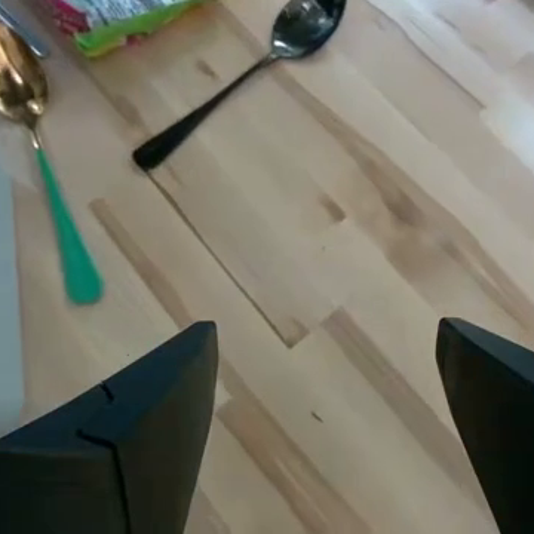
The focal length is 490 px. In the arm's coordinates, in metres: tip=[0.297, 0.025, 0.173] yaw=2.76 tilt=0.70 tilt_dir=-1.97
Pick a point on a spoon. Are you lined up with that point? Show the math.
Spoon: pixel (300, 31)
Going straight down, the gripper lands at: (306, 401)
Error right in the picture: about -0.002 m
Error up in the picture: about 0.258 m
Picture right, in the arm's axes = (cos(yaw), sin(yaw)) = (cos(2.76), sin(2.76)) = (-0.928, 0.372)
Picture up, in the arm's axes = (-sin(yaw), cos(yaw)) = (-0.372, -0.928)
Move = error right * picture right + error up * picture up = -0.002 * (-0.928, 0.372) + 0.258 * (-0.372, -0.928) = (-0.094, -0.240) m
Goal = tip + move = (0.297, 0.025) + (-0.094, -0.240) = (0.203, -0.215) m
Length of the move = sqrt((-0.094)^2 + (-0.240)^2) = 0.258 m
Lined up (within 0.02 m)? 0.258 >= 0.02, so no
